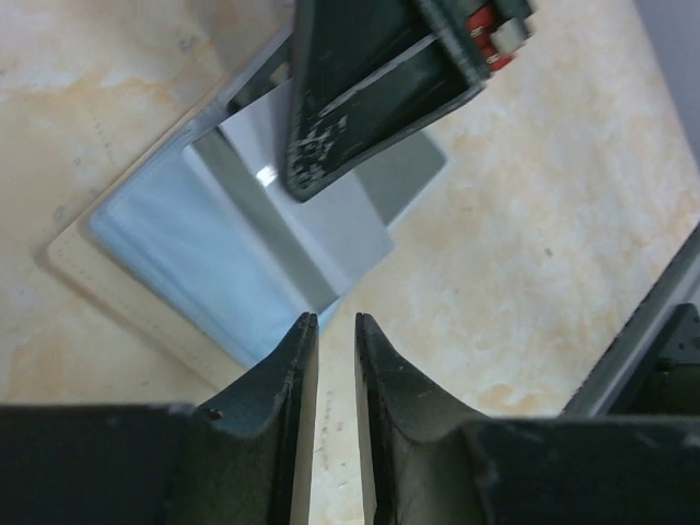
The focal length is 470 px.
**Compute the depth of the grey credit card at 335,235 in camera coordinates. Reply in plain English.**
That's 0.21 m.

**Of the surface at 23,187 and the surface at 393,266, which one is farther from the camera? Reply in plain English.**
The surface at 393,266, by depth.

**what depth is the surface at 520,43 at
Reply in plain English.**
That's 0.14 m.

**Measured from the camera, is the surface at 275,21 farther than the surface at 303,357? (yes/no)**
Yes.

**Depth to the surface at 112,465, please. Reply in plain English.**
It's about 0.03 m away.

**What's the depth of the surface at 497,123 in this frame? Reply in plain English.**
Somewhere near 0.30 m.

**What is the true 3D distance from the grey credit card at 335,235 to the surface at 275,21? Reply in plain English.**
Somewhere around 0.11 m.

